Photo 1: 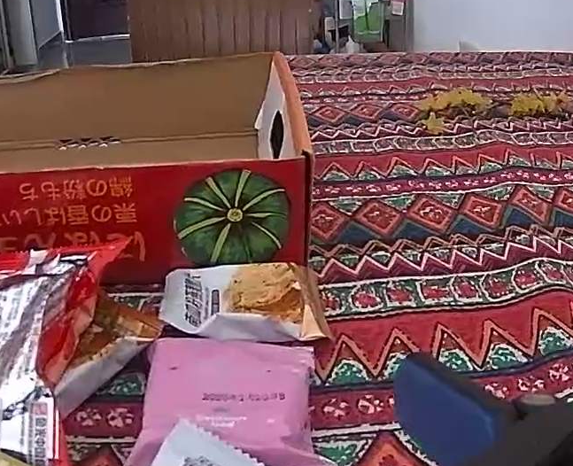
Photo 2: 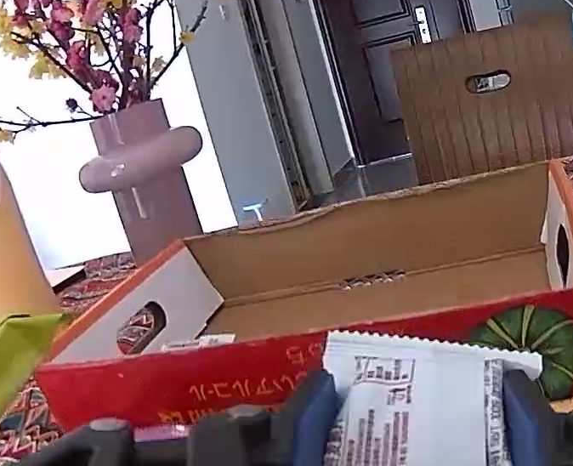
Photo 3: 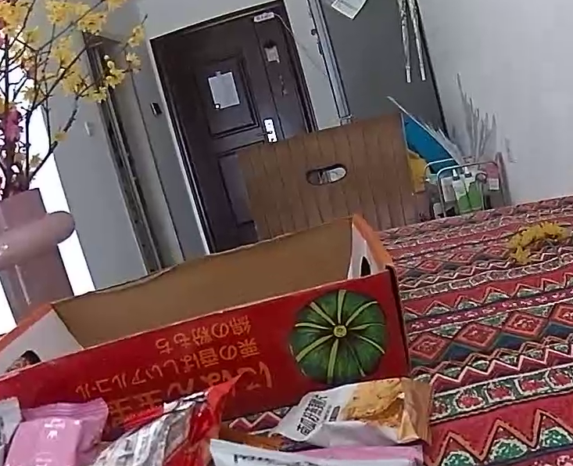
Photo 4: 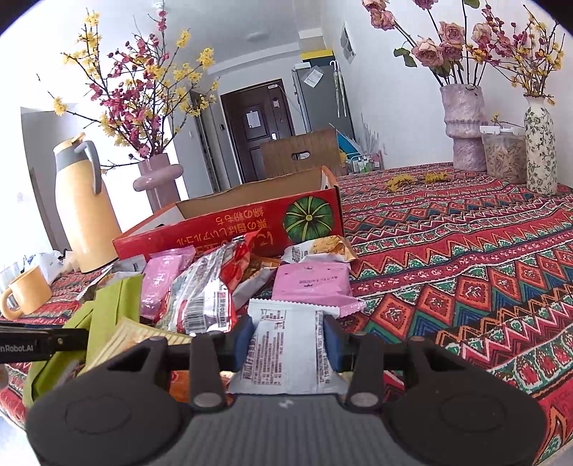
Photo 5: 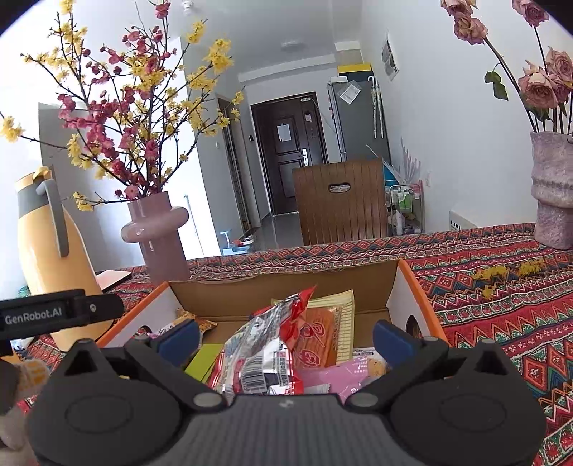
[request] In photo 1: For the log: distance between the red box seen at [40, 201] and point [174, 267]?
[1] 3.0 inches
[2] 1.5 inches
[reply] 1
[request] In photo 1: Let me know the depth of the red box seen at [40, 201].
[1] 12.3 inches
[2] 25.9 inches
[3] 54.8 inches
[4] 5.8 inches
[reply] 1
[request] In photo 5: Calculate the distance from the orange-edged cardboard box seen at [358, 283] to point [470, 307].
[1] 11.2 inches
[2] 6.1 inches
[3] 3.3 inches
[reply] 2
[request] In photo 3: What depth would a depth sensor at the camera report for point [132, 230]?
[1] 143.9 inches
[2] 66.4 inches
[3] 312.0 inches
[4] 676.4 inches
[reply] 1
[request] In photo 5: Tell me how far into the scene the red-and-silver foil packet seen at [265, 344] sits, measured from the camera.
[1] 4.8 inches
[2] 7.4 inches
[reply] 2
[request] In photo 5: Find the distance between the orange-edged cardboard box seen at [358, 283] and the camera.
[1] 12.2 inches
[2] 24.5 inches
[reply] 1
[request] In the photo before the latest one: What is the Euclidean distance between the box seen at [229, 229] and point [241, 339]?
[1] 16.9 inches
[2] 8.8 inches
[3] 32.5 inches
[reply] 2
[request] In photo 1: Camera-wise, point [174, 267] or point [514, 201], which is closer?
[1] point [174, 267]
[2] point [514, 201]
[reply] 1
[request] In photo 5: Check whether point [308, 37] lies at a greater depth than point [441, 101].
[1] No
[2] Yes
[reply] 2
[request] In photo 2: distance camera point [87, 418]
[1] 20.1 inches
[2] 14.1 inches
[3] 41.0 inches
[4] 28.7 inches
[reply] 2
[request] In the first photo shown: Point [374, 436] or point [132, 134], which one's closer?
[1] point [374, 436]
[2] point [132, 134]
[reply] 1
